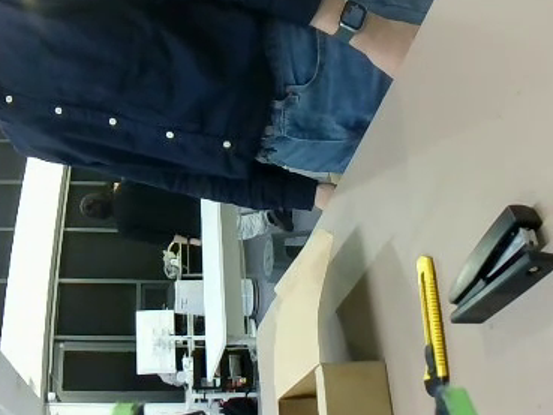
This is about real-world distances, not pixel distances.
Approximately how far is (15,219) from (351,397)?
20.385 feet

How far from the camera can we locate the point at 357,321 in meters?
0.738

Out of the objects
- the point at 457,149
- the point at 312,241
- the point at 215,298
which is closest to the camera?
the point at 457,149

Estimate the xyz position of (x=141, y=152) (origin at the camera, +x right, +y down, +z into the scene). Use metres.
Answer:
(-0.214, -0.090, 0.841)

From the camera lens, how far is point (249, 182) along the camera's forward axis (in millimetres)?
969

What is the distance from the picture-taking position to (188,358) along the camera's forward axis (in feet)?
16.589

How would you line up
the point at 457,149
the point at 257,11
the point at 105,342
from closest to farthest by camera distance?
the point at 457,149 → the point at 257,11 → the point at 105,342

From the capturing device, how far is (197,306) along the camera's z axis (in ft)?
15.887

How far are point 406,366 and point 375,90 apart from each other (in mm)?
437

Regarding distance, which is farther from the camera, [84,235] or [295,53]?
[84,235]

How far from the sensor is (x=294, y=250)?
3115mm

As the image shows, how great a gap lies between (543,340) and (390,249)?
11.26 inches

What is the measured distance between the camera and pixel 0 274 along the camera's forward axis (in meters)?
5.873

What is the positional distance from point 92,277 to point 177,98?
601.3cm

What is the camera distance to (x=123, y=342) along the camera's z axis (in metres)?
6.126

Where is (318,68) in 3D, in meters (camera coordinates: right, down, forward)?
(0.064, -0.212, 0.802)

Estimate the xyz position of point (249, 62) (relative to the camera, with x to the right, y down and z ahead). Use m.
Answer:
(-0.039, -0.214, 0.776)

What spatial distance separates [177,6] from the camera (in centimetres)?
72.6

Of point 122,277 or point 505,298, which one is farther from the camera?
point 122,277

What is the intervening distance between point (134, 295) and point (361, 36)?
19.938ft

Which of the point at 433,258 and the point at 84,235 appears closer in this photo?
the point at 433,258

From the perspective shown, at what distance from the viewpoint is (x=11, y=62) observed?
2.326 feet

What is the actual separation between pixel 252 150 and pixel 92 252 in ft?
19.703
